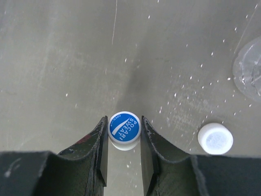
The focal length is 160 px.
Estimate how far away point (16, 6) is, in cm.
16.9
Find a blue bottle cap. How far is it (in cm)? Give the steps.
Position in the image: (125, 127)
Opposite edges: (124, 111), (124, 150)
Size in pixels = 150 - 111 = 39 px
Physical size ≈ 3.2 cm
Distance = focal length · physical size / size in pixels = 160 · 3.2 / 39 = 13.1 cm
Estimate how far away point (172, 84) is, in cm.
16.9
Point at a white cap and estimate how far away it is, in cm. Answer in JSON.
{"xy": [215, 138], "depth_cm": 16.5}
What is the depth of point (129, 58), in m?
0.168
